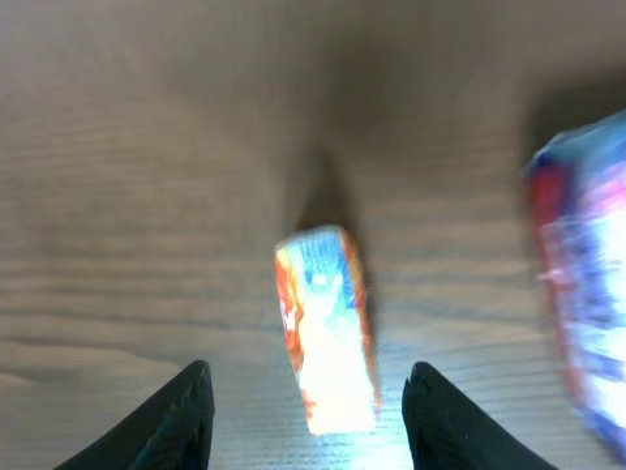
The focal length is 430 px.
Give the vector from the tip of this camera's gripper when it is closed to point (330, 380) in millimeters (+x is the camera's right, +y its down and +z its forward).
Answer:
(9, 17, 53)

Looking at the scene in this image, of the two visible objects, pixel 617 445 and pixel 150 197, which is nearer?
pixel 617 445

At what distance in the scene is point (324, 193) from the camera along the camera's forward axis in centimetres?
20.3

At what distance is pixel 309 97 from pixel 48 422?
220 millimetres

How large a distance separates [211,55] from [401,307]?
15.3 centimetres

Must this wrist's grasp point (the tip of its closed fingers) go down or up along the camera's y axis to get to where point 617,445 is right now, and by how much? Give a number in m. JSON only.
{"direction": "down", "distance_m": 0.041}

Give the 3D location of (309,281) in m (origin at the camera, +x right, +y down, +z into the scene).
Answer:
(-0.001, 0.016, 0.148)

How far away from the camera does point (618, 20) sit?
0.186 metres

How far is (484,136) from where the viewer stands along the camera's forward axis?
0.194 meters

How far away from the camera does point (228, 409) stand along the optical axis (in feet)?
0.695

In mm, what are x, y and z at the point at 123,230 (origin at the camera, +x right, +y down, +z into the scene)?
(-98, -2, 216)

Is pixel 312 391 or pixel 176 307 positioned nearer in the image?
pixel 312 391

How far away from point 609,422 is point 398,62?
0.550 feet

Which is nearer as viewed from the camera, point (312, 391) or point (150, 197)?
point (312, 391)

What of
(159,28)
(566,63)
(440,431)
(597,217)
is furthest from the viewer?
(159,28)

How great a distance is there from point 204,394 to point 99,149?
171 mm

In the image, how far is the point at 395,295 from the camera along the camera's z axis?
200 millimetres

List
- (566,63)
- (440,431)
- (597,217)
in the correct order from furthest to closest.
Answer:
1. (566,63)
2. (597,217)
3. (440,431)

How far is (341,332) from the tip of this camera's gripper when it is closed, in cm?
5.4

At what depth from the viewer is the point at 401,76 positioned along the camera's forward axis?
19.8 centimetres

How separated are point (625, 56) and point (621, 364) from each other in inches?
5.29

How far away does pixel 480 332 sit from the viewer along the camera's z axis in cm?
19.6

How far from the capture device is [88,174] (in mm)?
218

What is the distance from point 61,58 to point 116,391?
177 millimetres

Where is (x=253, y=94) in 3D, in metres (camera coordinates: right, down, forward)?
(-0.029, -0.068, 0.206)

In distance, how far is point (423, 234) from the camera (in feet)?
0.651

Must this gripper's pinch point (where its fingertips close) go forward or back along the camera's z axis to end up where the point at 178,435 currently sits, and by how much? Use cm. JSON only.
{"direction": "back", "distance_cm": 2.1}
